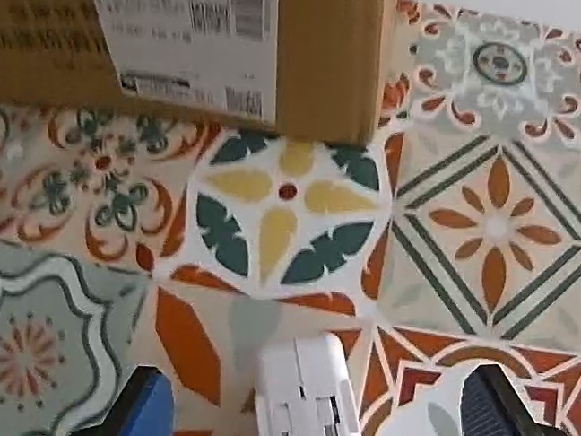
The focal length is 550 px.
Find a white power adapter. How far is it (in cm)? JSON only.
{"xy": [306, 410], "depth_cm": 15.4}
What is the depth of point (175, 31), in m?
0.202
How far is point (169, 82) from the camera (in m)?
0.232
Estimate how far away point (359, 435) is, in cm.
15.3
